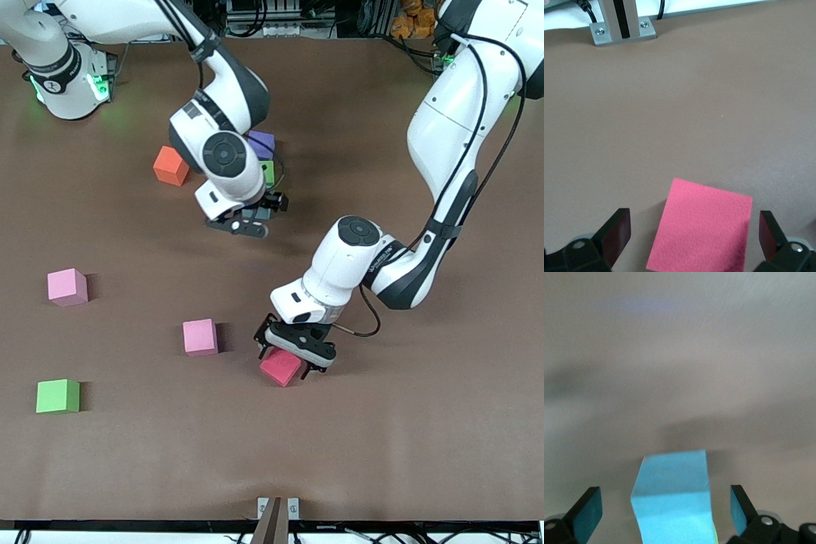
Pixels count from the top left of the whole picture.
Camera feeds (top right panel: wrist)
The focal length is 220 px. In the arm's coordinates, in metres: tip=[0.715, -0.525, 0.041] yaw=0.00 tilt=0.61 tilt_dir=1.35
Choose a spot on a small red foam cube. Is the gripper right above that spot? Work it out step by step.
Small red foam cube: at (701, 236)
Going straight down, the gripper lands at: (695, 221)
Offset right in the image: about 0.002 m
Offset up in the image: about -0.011 m
Image right, in the arm's axes = (cos(yaw), sin(yaw)) = (cos(0.00), sin(0.00)) = (1.000, 0.000)
Image up, in the arm's axes = (-sin(yaw), cos(yaw)) = (0.000, 1.000)
Move = offset right * image right + offset up * image up = 0.002 * (1.000, 0.000) + (-0.011) * (0.000, 1.000) = (0.002, -0.011) m
New position = tip + move = (0.715, -0.525) + (0.002, -0.011) = (0.717, -0.536) m
Length of the move = sqrt(0.002^2 + (-0.011)^2) = 0.011 m
Lined up (within 0.02 m)? 0.011 < 0.02, so yes
